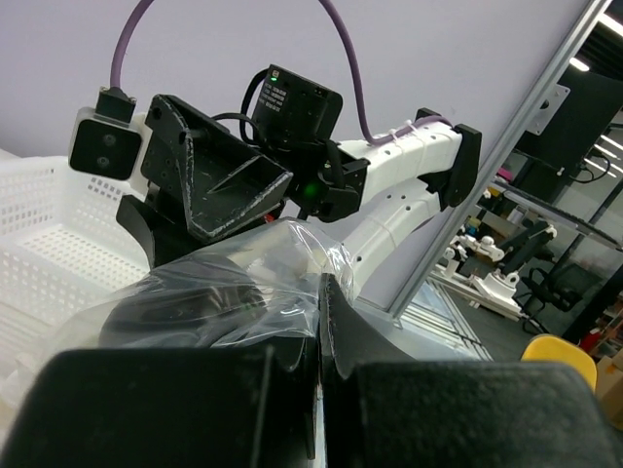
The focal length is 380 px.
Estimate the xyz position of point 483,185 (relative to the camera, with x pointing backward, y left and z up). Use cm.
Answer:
(-79.2, -34.9, 10.2)

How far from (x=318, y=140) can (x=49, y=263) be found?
0.29 metres

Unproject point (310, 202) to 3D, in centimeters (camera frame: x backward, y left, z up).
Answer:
(-36.2, 0.6, 3.1)

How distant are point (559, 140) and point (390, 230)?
584 millimetres

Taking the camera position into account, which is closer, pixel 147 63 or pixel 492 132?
pixel 147 63

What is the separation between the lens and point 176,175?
25.4cm

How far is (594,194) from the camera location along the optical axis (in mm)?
4142

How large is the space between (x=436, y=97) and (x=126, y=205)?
0.65m

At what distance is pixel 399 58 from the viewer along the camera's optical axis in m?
0.71

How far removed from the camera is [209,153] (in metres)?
0.24

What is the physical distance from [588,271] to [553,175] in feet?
15.43

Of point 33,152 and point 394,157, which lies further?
point 33,152

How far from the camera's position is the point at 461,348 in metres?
0.93

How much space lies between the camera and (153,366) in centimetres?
3.4

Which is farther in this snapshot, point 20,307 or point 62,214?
point 62,214

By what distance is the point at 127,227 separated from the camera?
26.6 cm

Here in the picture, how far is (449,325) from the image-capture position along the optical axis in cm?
103.6

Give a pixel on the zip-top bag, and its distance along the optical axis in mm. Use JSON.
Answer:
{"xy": [243, 283], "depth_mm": 171}
